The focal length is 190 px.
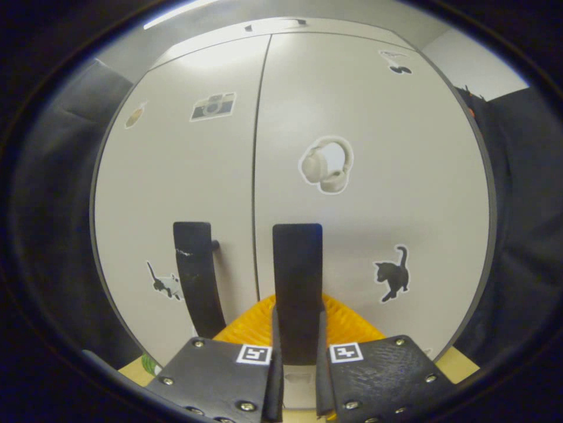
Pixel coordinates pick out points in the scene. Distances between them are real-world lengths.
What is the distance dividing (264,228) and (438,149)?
0.20m

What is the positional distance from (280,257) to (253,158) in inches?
3.82

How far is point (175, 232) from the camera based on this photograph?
115mm

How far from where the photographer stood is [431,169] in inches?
5.26

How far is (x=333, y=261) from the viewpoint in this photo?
0.14 meters

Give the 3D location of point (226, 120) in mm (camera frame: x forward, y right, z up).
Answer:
(159, -55, 100)

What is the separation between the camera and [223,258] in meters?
0.15

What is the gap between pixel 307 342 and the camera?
9.9cm

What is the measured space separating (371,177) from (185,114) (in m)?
0.21

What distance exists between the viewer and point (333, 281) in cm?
14.4

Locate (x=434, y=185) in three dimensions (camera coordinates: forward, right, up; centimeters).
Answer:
(13.3, 14.5, 3.0)

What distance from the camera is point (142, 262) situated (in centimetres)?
16.6

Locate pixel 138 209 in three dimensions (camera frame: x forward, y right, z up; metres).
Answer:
(0.167, -0.163, 0.004)

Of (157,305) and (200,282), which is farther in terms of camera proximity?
(157,305)

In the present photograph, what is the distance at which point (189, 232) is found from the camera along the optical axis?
115mm

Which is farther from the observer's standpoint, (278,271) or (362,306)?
(362,306)

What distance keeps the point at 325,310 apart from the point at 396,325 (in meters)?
0.11

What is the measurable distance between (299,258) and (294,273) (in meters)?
0.01

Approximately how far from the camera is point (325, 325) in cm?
8.5

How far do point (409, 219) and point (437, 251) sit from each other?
53 millimetres
